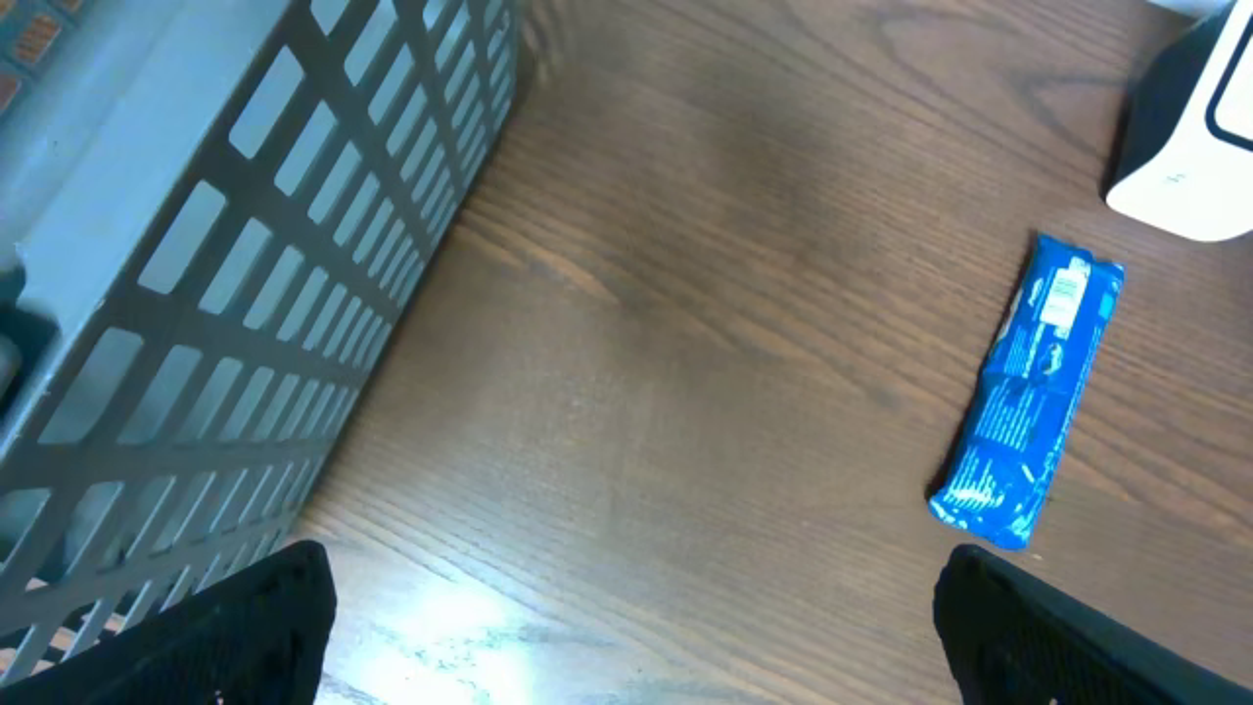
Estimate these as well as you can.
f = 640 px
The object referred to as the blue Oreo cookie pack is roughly 18 centimetres long.
